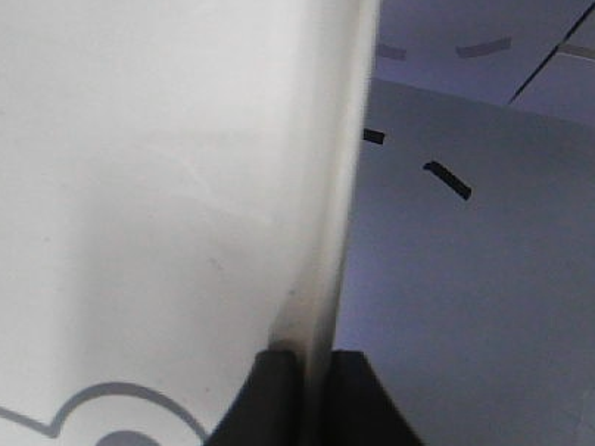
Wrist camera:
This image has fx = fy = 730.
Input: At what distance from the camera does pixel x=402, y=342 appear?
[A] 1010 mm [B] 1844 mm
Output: [A]
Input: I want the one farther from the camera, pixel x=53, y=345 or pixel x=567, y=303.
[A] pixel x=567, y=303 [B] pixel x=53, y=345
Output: [A]
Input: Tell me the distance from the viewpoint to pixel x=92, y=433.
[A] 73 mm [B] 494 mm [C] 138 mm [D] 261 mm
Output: [C]
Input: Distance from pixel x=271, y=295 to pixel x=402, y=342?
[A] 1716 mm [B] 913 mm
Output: [B]
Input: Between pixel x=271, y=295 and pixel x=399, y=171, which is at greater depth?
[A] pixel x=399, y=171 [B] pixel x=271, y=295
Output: [A]
